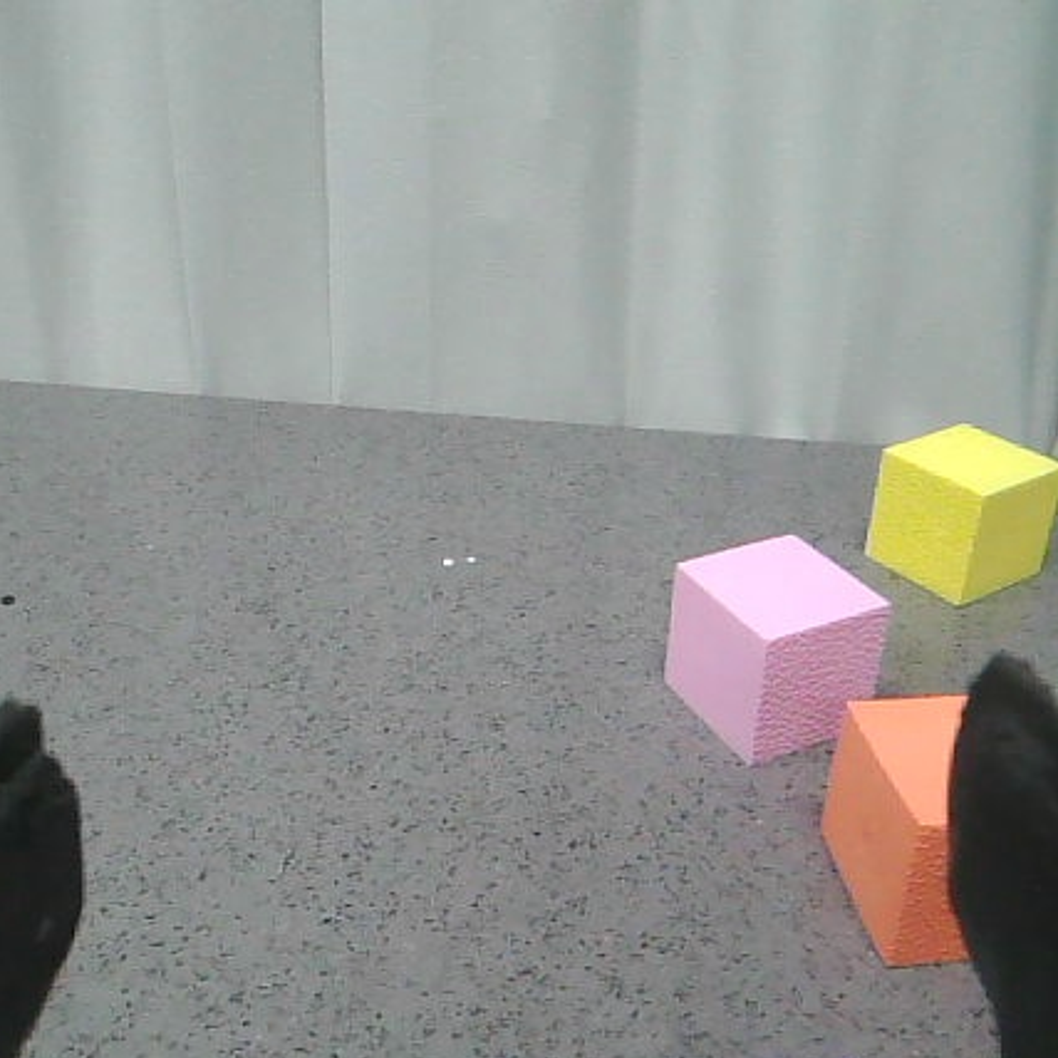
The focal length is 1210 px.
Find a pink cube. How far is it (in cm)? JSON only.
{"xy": [779, 633], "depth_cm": 44.8}
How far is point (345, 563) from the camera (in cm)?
60.1
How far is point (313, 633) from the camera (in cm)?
54.5
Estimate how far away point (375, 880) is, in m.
0.414
